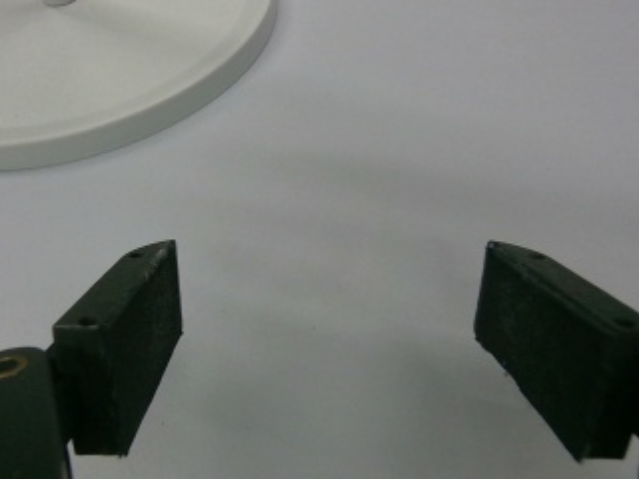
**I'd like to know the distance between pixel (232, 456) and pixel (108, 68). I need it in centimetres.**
About 15cm

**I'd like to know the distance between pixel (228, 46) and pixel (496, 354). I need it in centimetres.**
About 15cm

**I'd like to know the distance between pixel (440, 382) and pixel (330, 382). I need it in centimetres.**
About 3cm

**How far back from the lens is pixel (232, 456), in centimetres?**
About 10cm

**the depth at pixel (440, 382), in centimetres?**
About 11cm

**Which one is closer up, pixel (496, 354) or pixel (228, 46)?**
Pixel (496, 354)

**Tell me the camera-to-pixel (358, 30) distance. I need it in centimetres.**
About 20cm

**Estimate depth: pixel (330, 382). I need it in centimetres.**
About 11cm

